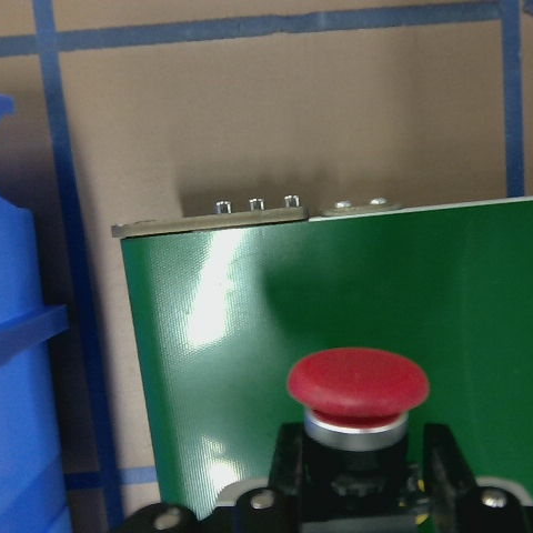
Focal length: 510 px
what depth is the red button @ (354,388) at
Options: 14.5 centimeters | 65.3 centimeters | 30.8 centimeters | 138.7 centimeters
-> 14.5 centimeters
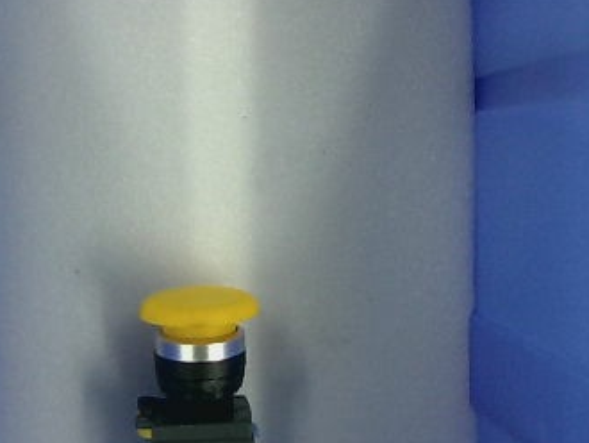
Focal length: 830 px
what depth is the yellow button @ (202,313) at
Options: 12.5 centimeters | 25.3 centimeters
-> 25.3 centimeters
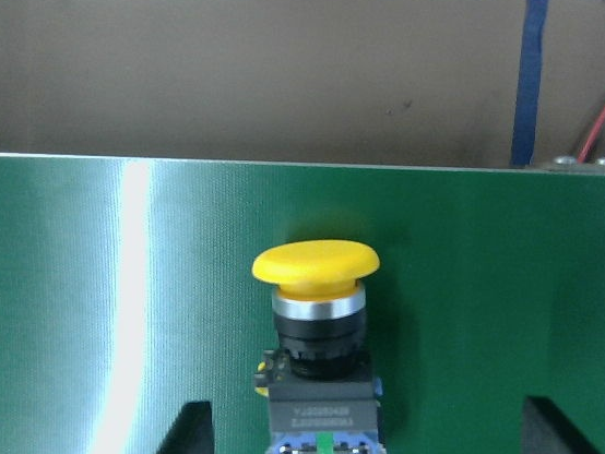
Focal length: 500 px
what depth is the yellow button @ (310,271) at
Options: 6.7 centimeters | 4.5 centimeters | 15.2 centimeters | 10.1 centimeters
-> 15.2 centimeters
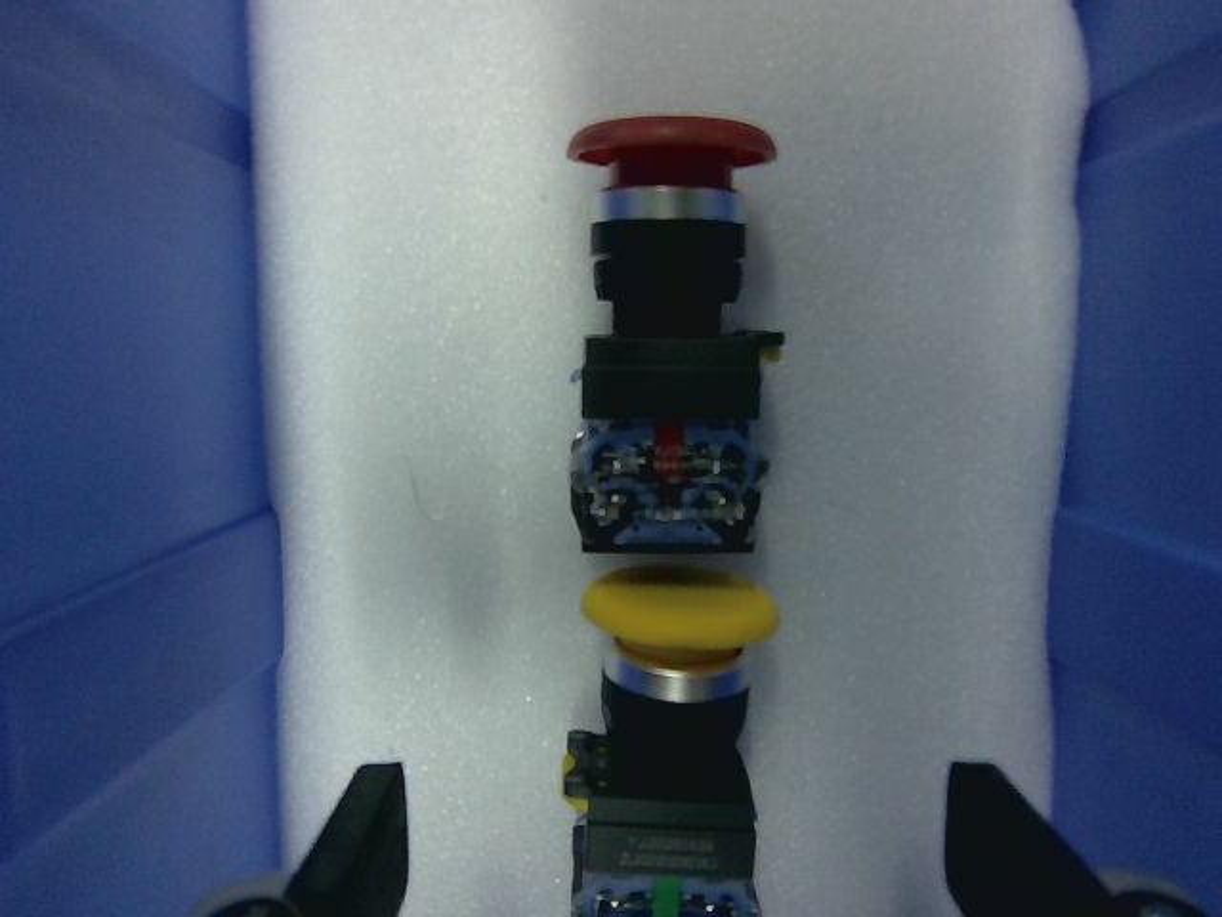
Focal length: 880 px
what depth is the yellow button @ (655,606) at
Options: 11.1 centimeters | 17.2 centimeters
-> 17.2 centimeters
